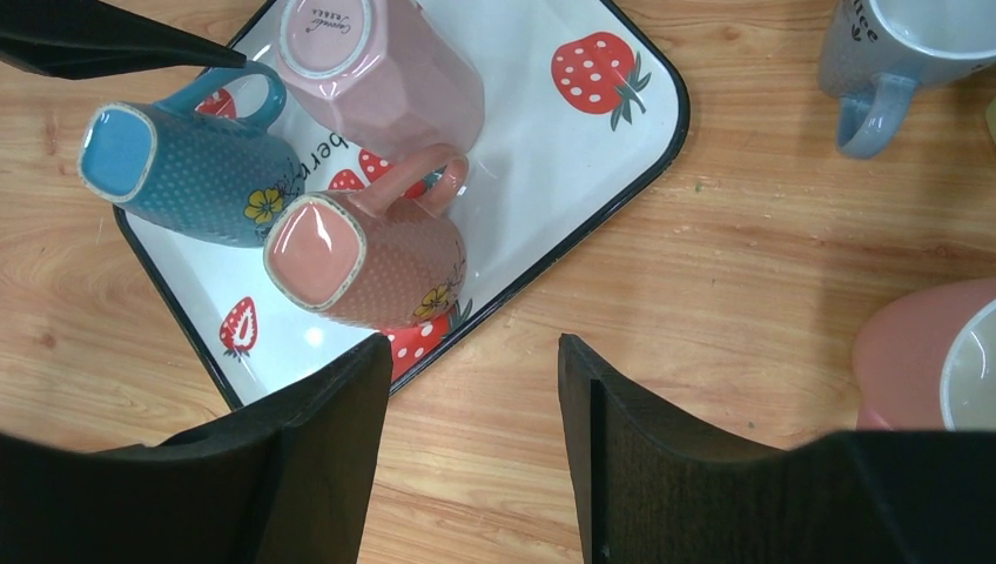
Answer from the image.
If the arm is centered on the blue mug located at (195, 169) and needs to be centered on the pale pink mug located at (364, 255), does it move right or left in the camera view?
right

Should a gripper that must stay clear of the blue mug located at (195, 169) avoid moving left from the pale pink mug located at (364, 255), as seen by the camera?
yes

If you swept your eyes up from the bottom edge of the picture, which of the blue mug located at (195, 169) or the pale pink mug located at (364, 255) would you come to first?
the pale pink mug

